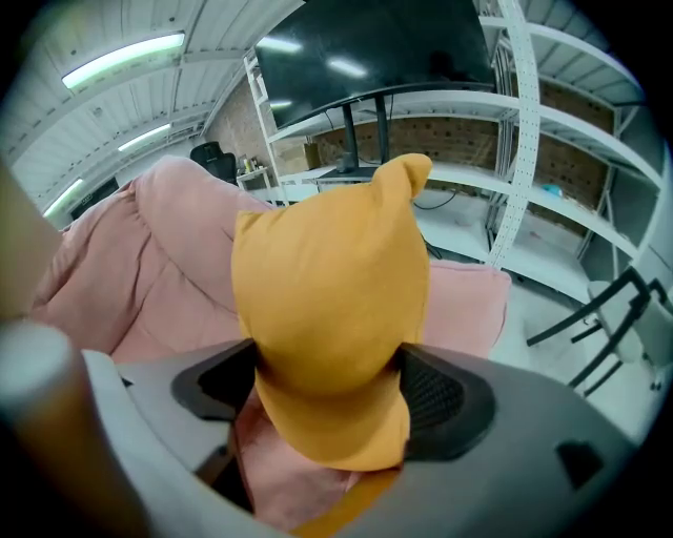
Given point x=361, y=125 and point x=215, y=214, return the one farther from the camera. point x=361, y=125
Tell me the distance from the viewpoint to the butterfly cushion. not in view
Is there an orange cushion in view? yes
